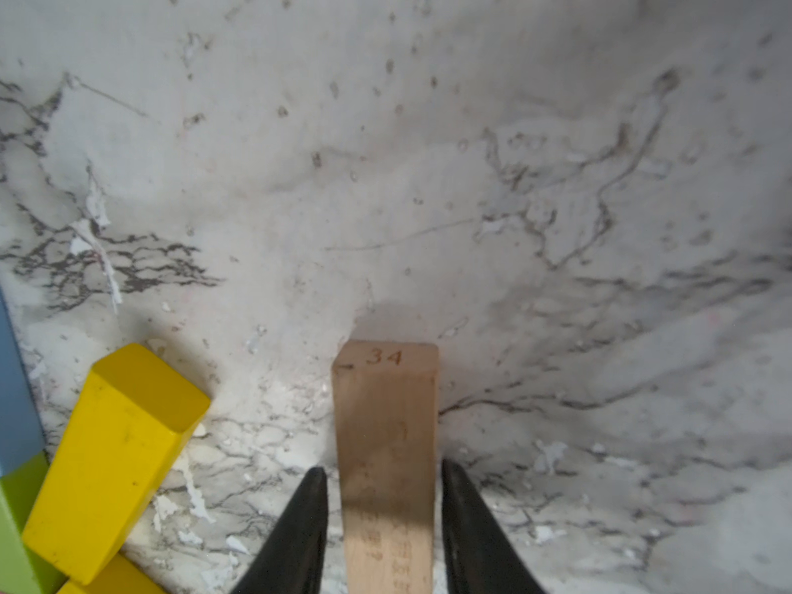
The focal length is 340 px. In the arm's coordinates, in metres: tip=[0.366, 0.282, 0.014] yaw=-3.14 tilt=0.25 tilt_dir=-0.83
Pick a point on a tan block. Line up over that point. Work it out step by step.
Tan block: pixel (386, 415)
Going straight down, the gripper lands at: (377, 488)
Error right in the image: about 0.004 m
Error up in the image: about 0.031 m
Image right, in the arm's axes = (cos(yaw), sin(yaw)) = (cos(-3.14), sin(-3.14)) = (-1.000, -0.002)
Image up, in the arm's axes = (-sin(yaw), cos(yaw)) = (0.002, -1.000)
Move = error right * image right + error up * image up = 0.004 * (-1.000, -0.002) + 0.031 * (0.002, -1.000) = (-0.004, -0.031) m
Goal = tip + move = (0.366, 0.282) + (-0.004, -0.031) = (0.362, 0.251) m
Distance to move = sqrt((-0.004)^2 + (-0.031)^2) = 0.031 m
Lined up to begin with (within 0.02 m)? 0.031 >= 0.02, so no
